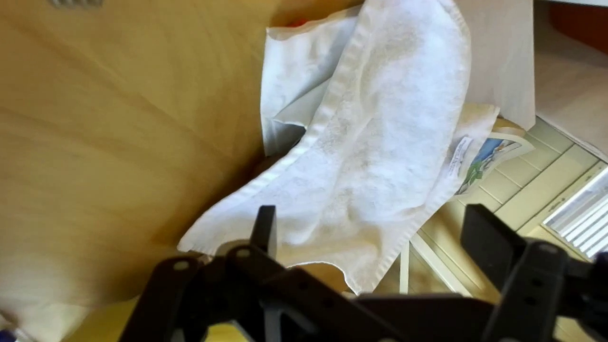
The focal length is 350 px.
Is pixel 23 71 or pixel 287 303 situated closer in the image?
pixel 287 303

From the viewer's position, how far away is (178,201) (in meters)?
0.294

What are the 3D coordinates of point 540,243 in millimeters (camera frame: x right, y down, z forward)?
(80, 24, 120)

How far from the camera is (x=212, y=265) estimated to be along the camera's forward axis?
0.116 meters

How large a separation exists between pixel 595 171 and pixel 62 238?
1.295m

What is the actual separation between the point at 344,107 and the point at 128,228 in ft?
0.657

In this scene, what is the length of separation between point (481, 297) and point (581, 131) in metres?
0.581

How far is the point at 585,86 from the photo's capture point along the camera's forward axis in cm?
109.1

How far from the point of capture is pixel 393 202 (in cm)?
38.9

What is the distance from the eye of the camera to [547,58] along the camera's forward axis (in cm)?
118.1

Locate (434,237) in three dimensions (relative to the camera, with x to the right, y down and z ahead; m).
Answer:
(0.422, 0.212, 1.151)

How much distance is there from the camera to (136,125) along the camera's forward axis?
0.776 feet

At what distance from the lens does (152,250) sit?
31.3 centimetres

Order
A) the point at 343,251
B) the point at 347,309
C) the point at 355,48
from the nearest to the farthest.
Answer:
the point at 347,309 < the point at 355,48 < the point at 343,251

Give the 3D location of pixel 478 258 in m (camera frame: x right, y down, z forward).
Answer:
(0.072, 0.036, 0.147)

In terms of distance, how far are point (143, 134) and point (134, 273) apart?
0.492ft

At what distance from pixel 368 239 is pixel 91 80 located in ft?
1.160

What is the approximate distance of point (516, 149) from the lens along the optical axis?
1.477ft

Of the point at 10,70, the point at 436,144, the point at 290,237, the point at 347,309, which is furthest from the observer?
the point at 290,237

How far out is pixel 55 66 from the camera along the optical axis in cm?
19.5

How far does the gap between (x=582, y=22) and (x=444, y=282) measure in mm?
885

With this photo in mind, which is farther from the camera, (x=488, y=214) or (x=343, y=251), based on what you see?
(x=343, y=251)

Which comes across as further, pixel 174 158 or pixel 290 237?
pixel 290 237
